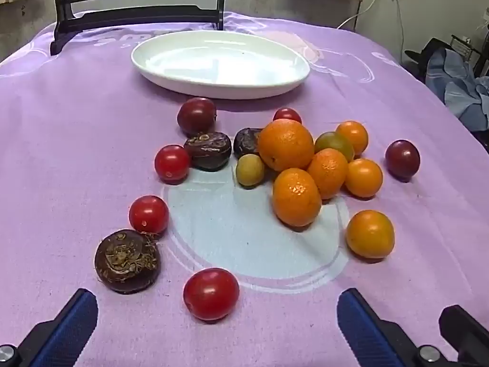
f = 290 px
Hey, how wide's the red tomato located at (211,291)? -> The red tomato located at (211,291): about 32 millimetres.
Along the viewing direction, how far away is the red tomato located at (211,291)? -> It's 158 millimetres away.
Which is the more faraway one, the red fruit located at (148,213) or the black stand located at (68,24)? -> The black stand is more distant.
